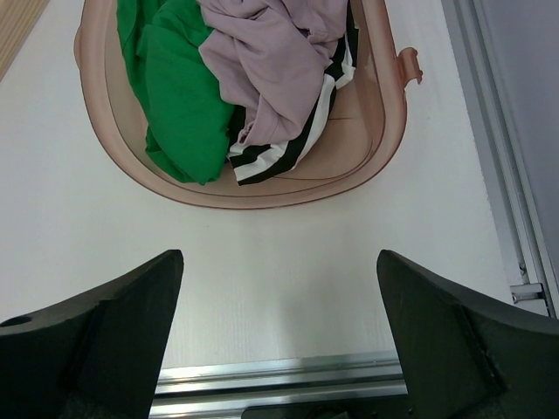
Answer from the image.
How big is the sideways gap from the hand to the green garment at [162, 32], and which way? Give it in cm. Left: 13.0 cm
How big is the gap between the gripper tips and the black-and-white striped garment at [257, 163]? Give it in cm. ~25.4 cm
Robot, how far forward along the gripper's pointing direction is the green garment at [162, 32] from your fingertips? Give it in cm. ~31.3 cm
